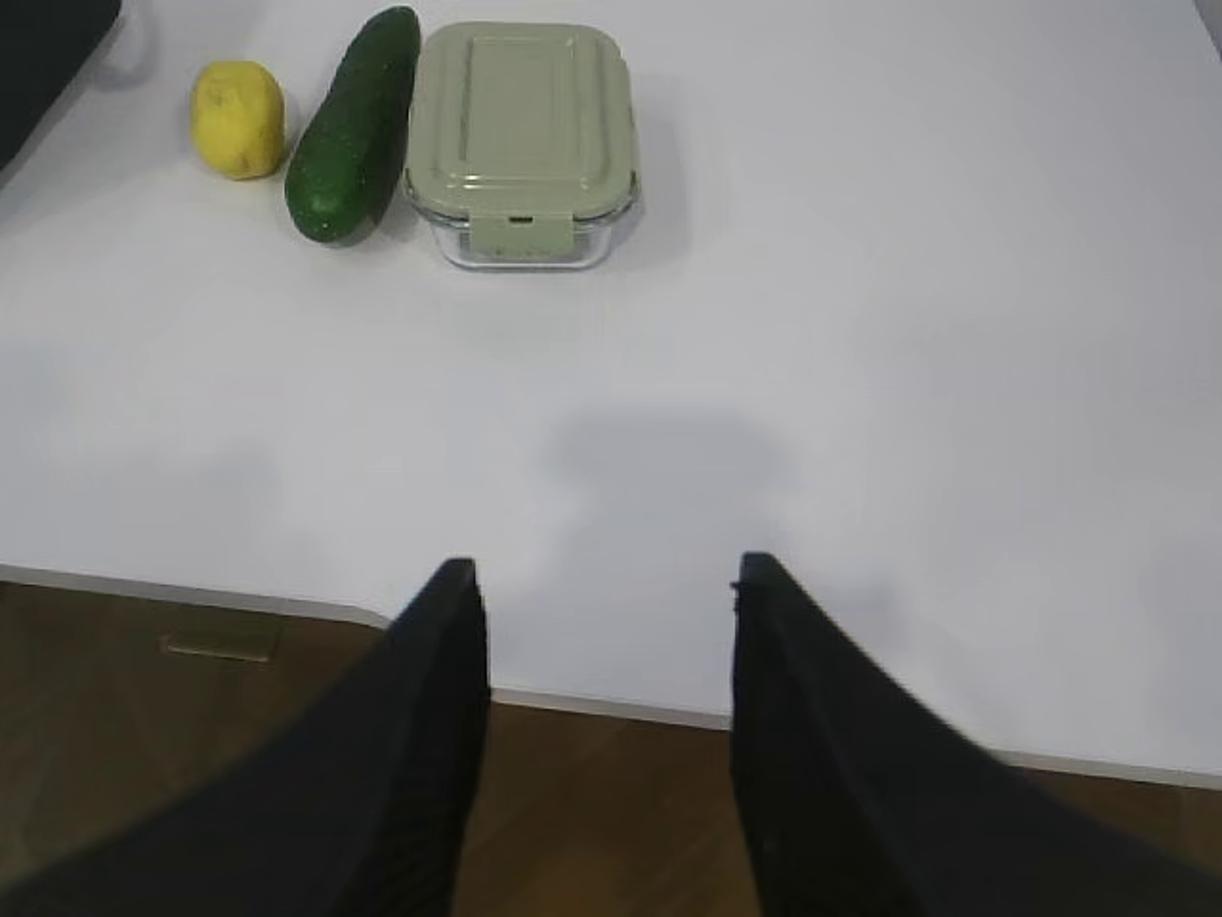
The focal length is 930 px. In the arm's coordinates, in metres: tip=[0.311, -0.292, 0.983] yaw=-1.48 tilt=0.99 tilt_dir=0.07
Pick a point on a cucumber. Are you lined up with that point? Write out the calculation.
Cucumber: at (346, 167)
Where the gripper would land if it went straight down: (571, 860)
Gap right in the image ≈ -0.106 m
Gap up in the image ≈ 0.292 m
Image right, in the arm's axes = (cos(yaw), sin(yaw)) = (cos(-1.48), sin(-1.48)) = (0.091, -0.996)
Image up, in the arm's axes = (-sin(yaw), cos(yaw)) = (0.996, 0.091)
Move = gap right × image right + gap up × image up = -0.106 × (0.091, -0.996) + 0.292 × (0.996, 0.091) = (0.281, 0.132) m
Goal = tip + move = (0.311, -0.292) + (0.281, 0.132) = (0.592, -0.160) m
Distance to move = √(0.281² + 0.132²) = 0.310 m
Lined up (within 0.02 m)? 0.310 ≥ 0.02, so no
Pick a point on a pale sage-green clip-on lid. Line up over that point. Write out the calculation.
Pale sage-green clip-on lid: at (520, 134)
Where the gripper would land if it went straight down: (571, 860)
Gap right in the image ≈ -0.026 m
Gap up in the image ≈ 0.294 m
Image right, in the arm's axes = (cos(yaw), sin(yaw)) = (cos(-1.48), sin(-1.48)) = (0.091, -0.996)
Image up, in the arm's axes = (-sin(yaw), cos(yaw)) = (0.996, 0.091)
Move = gap right × image right + gap up × image up = -0.026 × (0.091, -0.996) + 0.294 × (0.996, 0.091) = (0.290, 0.053) m
Goal = tip + move = (0.311, -0.292) + (0.290, 0.053) = (0.601, -0.239) m
Distance to move = √(0.290² + 0.053²) = 0.295 m
Lined up before moving (within 0.02 m)? 0.295 ≥ 0.02, so no
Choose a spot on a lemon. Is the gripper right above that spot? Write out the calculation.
Lemon: at (235, 96)
Where the gripper would land if it went straight down: (571, 860)
Gap right in the image ≈ -0.165 m
Gap up in the image ≈ 0.339 m
Image right, in the arm's axes = (cos(yaw), sin(yaw)) = (cos(-1.48), sin(-1.48)) = (0.091, -0.996)
Image up, in the arm's axes = (-sin(yaw), cos(yaw)) = (0.996, 0.091)
Move = gap right × image right + gap up × image up = -0.165 × (0.091, -0.996) + 0.339 × (0.996, 0.091) = (0.323, 0.195) m
Goal = tip + move = (0.311, -0.292) + (0.323, 0.195) = (0.634, -0.097) m
Distance to move = √(0.323² + 0.195²) = 0.377 m
Lined up (within 0.02 m)? 0.377 ≥ 0.02, so no
